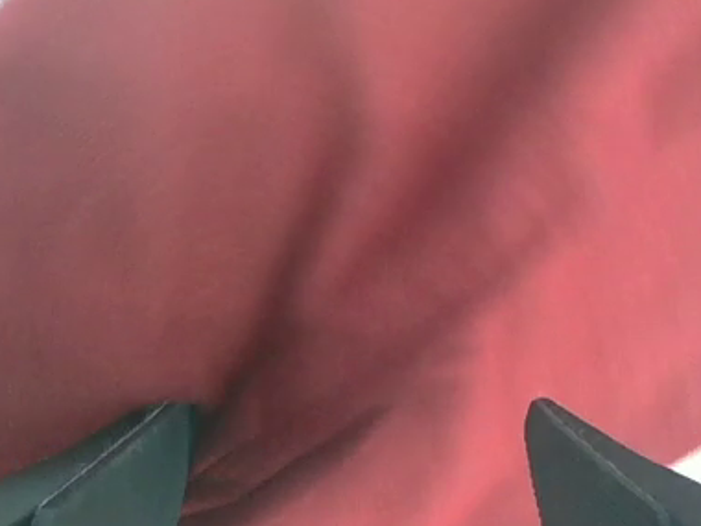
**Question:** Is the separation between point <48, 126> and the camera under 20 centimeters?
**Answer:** Yes.

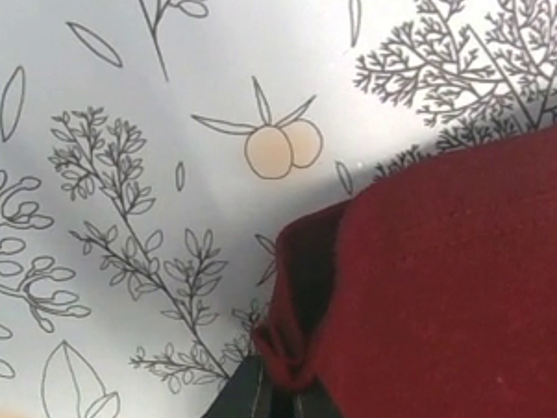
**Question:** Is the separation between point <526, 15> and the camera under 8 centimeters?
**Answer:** No.

